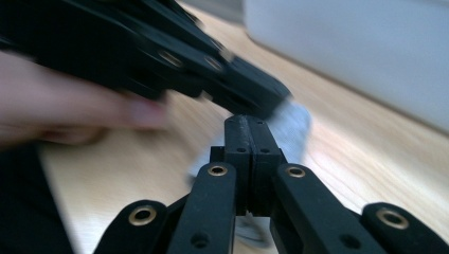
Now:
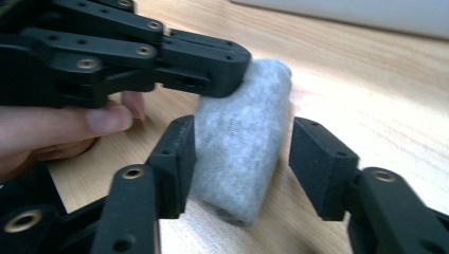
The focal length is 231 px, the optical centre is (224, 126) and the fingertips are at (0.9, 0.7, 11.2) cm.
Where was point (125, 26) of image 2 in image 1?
[192, 37]
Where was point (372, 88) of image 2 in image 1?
[369, 149]
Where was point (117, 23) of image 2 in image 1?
[186, 32]
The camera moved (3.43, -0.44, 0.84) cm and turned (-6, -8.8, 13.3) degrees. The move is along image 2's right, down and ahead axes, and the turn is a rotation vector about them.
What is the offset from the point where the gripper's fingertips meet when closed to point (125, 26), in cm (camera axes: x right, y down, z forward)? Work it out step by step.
Match in image 1: (192, 37)
Lens distortion: small
With the camera's turn undone = (192, 37) rotated by (6, 8.8, -13.3) degrees = (204, 16)
Disparity in x = 204 - 125 = 79 px
Pixels from centre = 204 - 224 = -20 px
Depth = (focal length · move right - pixels from centre · move ahead) / disparity = (231 · 3.43 - (-20) · 0.84) / 79 = (792.33 - (-16.8)) / 79 = 809.13 / 79 = 10.2 cm
Right of the camera = (x - centre x) · depth / focal length = (125 - 224) · 10.2 / 231 = -4.4 cm
Down from the camera = (y - centre y) · depth / focal length = (26 - 126) · 10.2 / 231 = -4.4 cm
Offset = (right, down, depth) - fingertips = (-4.4, -4.4, 10.2) - (0.9, 0.7, 11.2) = (-5.3, -5.1, -1.0) cm
Is that point where the fingertips would close? no
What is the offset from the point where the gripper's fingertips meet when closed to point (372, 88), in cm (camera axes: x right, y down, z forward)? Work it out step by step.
Match in image 1: (369, 149)
Lens distortion: small
With the camera's turn undone = (369, 149) rotated by (6, 8.8, -13.3) degrees = (423, 84)
Disparity in x = 423 - 372 = 51 px
Pixels from centre = 423 - 224 = 199 px
Depth = (focal length · move right - pixels from centre · move ahead) / disparity = (231 · 3.43 - 199 · 0.84) / 51 = (792.33 - 167.16) / 51 = 625.17 / 51 = 12.3 cm
Right of the camera = (x - centre x) · depth / focal length = (372 - 224) · 12.3 / 231 = 7.9 cm
Down from the camera = (y - centre y) · depth / focal length = (88 - 126) · 12.3 / 231 = -2.0 cm
Offset = (right, down, depth) - fingertips = (7.9, -2.0, 12.3) - (0.9, 0.7, 11.2) = (7.0, -2.7, 1.1) cm
Is that point where the fingertips would close? no
